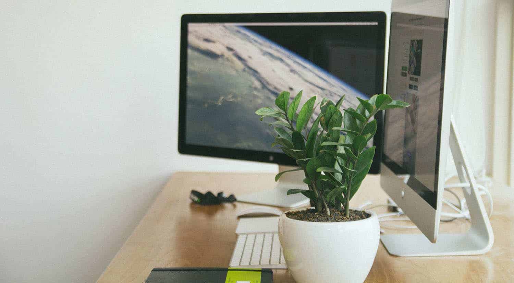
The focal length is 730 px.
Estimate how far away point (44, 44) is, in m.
2.33
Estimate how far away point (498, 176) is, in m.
2.29
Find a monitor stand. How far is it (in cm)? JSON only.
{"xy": [450, 241], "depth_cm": 153.0}
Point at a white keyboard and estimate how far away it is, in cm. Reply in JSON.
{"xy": [258, 244], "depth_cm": 151.0}
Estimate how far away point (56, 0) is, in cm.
231.4
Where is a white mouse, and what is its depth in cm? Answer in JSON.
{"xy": [259, 212], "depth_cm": 172.3}
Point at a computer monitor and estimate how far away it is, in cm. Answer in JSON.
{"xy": [268, 70], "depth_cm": 183.3}
